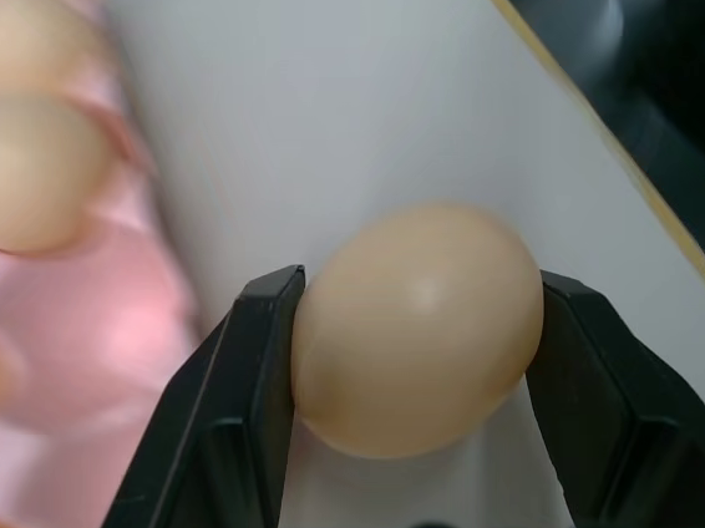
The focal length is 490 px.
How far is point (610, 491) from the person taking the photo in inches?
2.62

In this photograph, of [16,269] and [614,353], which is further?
[16,269]

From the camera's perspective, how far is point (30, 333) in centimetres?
12.0

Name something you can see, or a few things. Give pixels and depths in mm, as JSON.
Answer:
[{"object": "held egg", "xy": [416, 328], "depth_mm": 74}]

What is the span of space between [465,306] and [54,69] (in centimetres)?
13.6

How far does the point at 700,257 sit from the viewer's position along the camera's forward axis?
0.119 m

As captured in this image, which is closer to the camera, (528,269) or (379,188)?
(528,269)

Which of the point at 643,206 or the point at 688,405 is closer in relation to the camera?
the point at 688,405

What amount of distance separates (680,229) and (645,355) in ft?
0.236

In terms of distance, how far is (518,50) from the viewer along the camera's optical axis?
15.5 cm

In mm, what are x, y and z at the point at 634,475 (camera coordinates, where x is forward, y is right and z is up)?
(65, 38, -29)

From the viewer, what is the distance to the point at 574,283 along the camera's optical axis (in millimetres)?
88

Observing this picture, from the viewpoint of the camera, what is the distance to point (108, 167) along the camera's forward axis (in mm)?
126

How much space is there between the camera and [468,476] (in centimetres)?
9.5

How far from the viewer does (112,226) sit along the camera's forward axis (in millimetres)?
118

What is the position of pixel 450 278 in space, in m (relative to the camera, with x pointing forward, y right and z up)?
(0.076, 0.015, -0.002)

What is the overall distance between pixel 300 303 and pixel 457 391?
3.2 centimetres

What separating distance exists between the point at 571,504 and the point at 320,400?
0.042 meters
